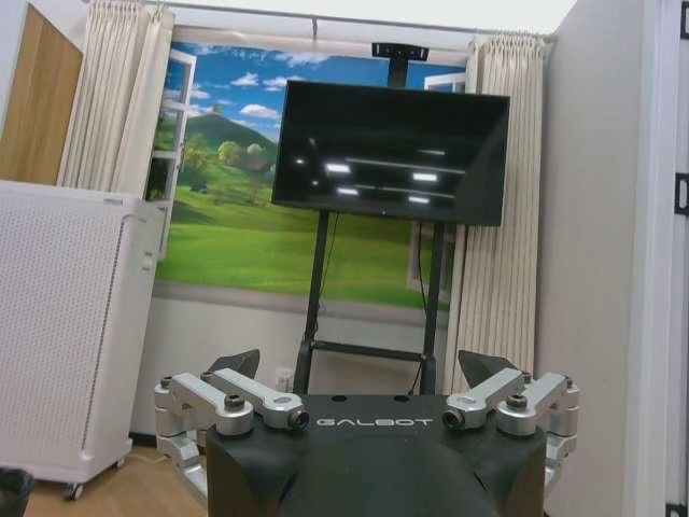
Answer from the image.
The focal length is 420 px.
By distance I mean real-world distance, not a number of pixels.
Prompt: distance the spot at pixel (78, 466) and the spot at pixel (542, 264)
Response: Roughly 1.95 m.

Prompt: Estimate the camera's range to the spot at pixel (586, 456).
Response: Roughly 1.40 m.

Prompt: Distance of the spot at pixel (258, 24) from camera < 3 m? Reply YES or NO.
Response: YES.

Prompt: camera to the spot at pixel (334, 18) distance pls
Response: Roughly 2.01 m.

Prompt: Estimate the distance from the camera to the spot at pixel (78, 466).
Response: Roughly 1.41 m.

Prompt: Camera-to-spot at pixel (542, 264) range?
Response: Roughly 1.85 m.

